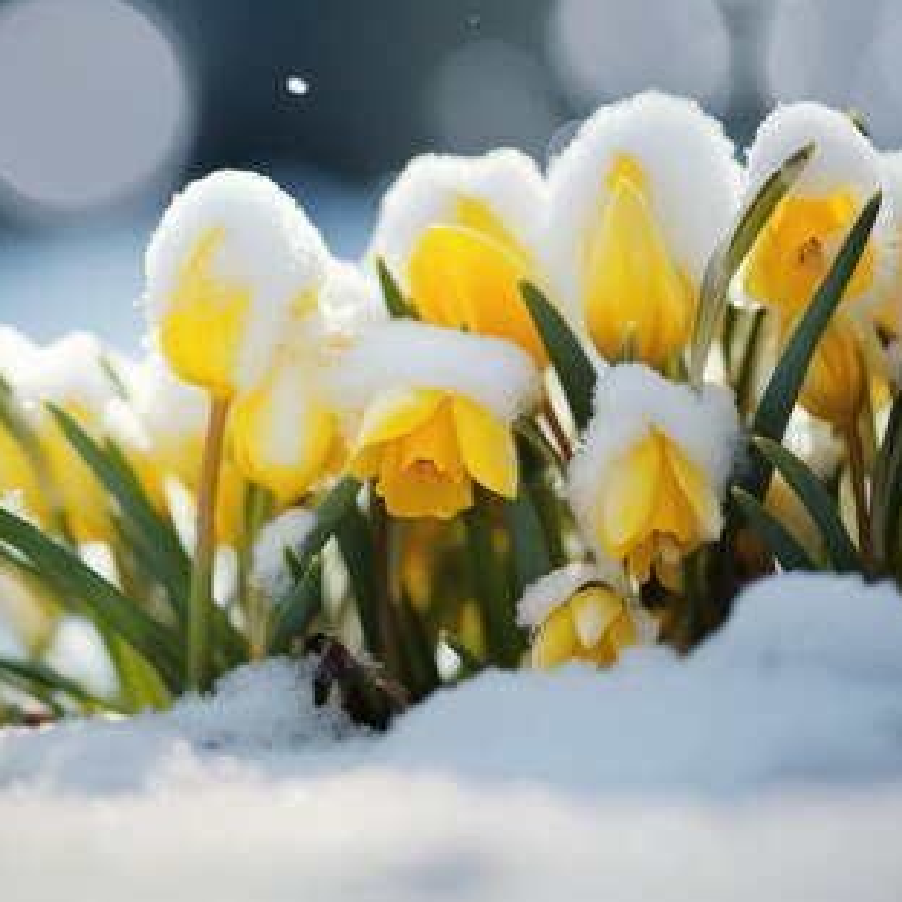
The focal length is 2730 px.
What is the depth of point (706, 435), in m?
0.572
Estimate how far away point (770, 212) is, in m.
0.583
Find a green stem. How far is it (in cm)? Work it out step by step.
Location: (203, 553)
Opposite edges: (195, 689), (218, 397)
Apparent size = √((218 - 195)² + (689 - 397)²) = 293 px
Actual size ≈ 6.5 cm
Distance from the camera = focal length · actual size / apparent size = 2730 · 6.5 / 293 = 60.6 cm
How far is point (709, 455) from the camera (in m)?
0.571
